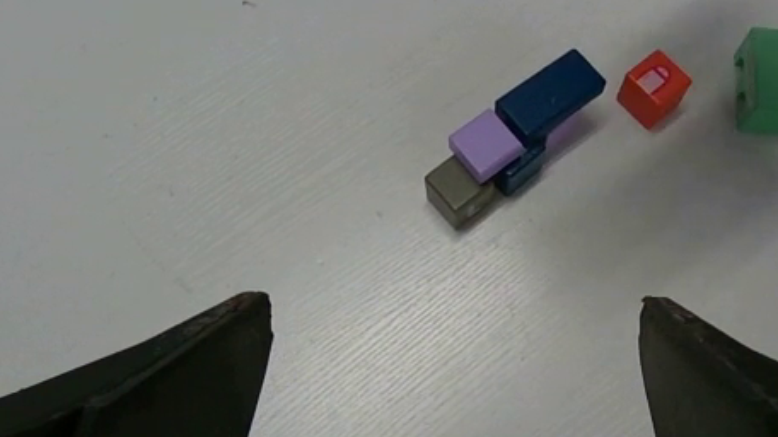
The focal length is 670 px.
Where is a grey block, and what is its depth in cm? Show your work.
Position in the image: (459, 198)
Endpoints: (435, 167), (482, 214)
Size in pixels = √((482 - 435)² + (214 - 167)²) = 66 px
True size ≈ 3.9 cm
Distance from the camera = focal length · true size / size in pixels = 670 · 3.9 / 66 = 39.6 cm
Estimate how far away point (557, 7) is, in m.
0.453
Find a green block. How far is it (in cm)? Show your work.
Position in the image: (770, 104)
Endpoints: (770, 29), (770, 134)
Size in pixels = 134 - 29 = 105 px
True size ≈ 6.5 cm
Distance from the camera = focal length · true size / size in pixels = 670 · 6.5 / 105 = 41.5 cm
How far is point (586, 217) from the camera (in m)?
0.404
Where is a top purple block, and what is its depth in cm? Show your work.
Position in the image: (481, 144)
Endpoints: (467, 124), (503, 167)
Size in pixels = √((503 - 467)² + (167 - 124)²) = 56 px
True size ≈ 3.2 cm
Distance from the camera = focal length · true size / size in pixels = 670 · 3.2 / 56 = 38.3 cm
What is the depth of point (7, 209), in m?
0.398
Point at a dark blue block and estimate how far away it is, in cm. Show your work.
Position in the image: (543, 101)
Endpoints: (532, 75), (568, 116)
Size in pixels = √((568 - 532)² + (116 - 75)²) = 55 px
True size ≈ 3.2 cm
Distance from the camera = focal length · true size / size in pixels = 670 · 3.2 / 55 = 39.0 cm
